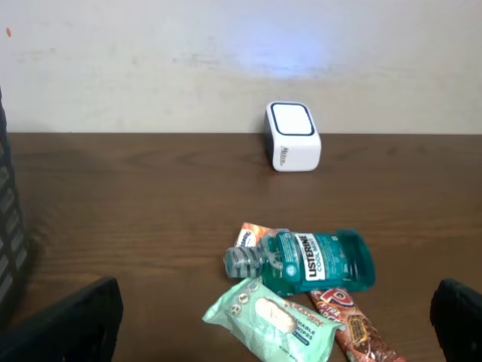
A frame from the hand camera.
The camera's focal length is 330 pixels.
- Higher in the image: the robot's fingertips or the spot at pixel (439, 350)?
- the robot's fingertips
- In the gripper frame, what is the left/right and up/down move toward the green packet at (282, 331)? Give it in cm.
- right 0.8 cm / down 19.1 cm
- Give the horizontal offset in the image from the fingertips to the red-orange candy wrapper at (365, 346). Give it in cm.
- right 9.2 cm
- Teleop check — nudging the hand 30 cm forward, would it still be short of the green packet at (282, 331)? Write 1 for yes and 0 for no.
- 0
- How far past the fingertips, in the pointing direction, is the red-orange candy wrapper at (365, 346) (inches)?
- about 5.9 in
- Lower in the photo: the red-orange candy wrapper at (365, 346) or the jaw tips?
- the red-orange candy wrapper at (365, 346)
